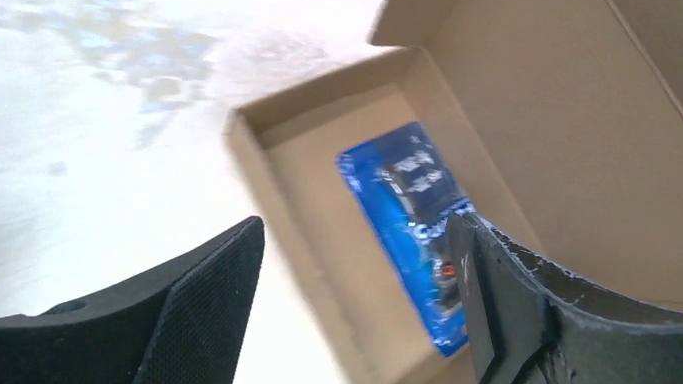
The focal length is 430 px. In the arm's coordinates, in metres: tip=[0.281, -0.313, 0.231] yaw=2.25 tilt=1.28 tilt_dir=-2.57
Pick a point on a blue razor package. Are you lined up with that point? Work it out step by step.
Blue razor package: pixel (397, 175)
Spot straight below the gripper: (274, 286)
Offset right in the picture ≈ 0.099 m
Offset up in the picture ≈ 0.102 m
Picture right, in the arm's axes = (cos(yaw), sin(yaw)) = (cos(2.25), sin(2.25)) = (-0.628, 0.778)
Picture up, in the arm's axes = (-sin(yaw), cos(yaw)) = (-0.778, -0.628)
Move = offset right · picture right + offset up · picture up = 0.099 · (-0.628, 0.778) + 0.102 · (-0.778, -0.628) = (-0.142, 0.013) m
Goal = tip + move = (0.281, -0.313) + (-0.142, 0.013) = (0.139, -0.300) m
Distance to move = √((-0.142)² + 0.013²) = 0.143 m
Lined up (within 0.02 m)? 0.143 ≥ 0.02, so no
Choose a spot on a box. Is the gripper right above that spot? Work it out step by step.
Box: pixel (585, 75)
Spot straight below the gripper: (274, 286)
Offset right in the picture ≈ 0.136 m
Offset up in the picture ≈ 0.102 m
Picture right, in the arm's axes = (cos(yaw), sin(yaw)) = (cos(2.25), sin(2.25)) = (-0.628, 0.778)
Picture up, in the arm's axes = (-sin(yaw), cos(yaw)) = (-0.778, -0.628)
Move = offset right · picture right + offset up · picture up = 0.136 · (-0.628, 0.778) + 0.102 · (-0.778, -0.628) = (-0.165, 0.042) m
Goal = tip + move = (0.281, -0.313) + (-0.165, 0.042) = (0.116, -0.271) m
Distance to move = √((-0.165)² + 0.042²) = 0.170 m
Lined up (within 0.02 m)? 0.170 ≥ 0.02, so no
